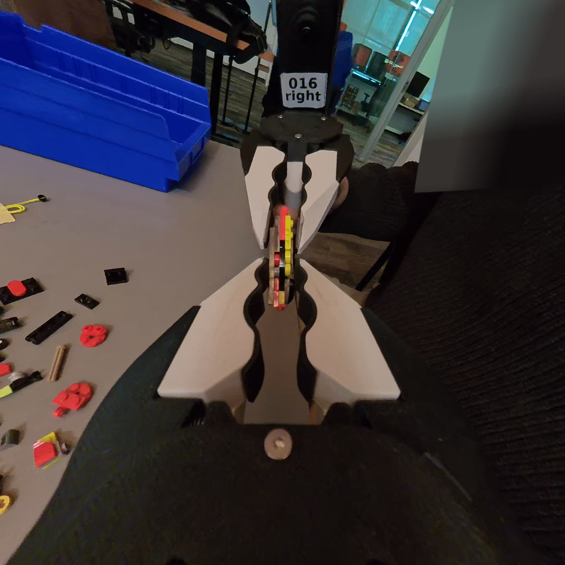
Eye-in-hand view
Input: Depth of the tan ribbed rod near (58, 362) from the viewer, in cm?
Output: Approx. 16.4 cm.
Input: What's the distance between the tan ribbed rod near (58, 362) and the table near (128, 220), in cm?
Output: Approx. 17.9 cm.
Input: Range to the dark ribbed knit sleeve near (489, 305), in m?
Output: Approx. 0.183 m.
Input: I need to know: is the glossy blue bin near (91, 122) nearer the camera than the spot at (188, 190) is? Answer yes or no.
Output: Yes.
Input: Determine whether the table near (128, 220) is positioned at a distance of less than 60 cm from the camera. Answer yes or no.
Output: Yes.
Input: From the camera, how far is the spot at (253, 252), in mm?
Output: Approx. 317 mm.
